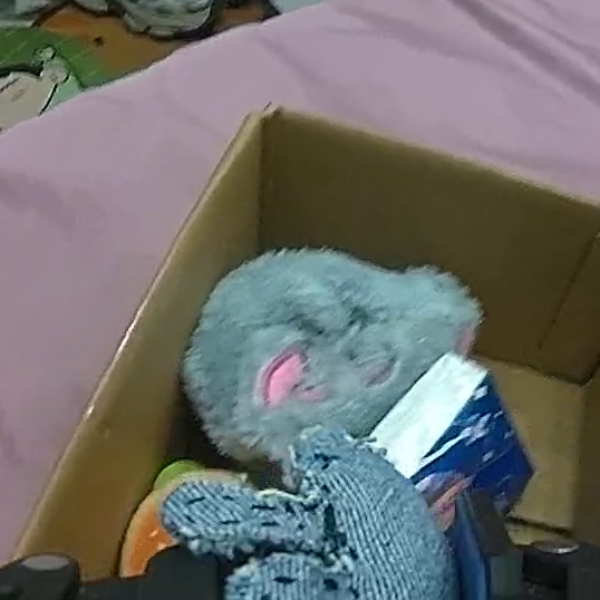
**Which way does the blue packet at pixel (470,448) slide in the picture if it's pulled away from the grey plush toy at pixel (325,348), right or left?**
Right

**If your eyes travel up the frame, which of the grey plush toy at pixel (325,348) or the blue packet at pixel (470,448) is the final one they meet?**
The grey plush toy

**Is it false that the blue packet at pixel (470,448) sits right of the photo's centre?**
No

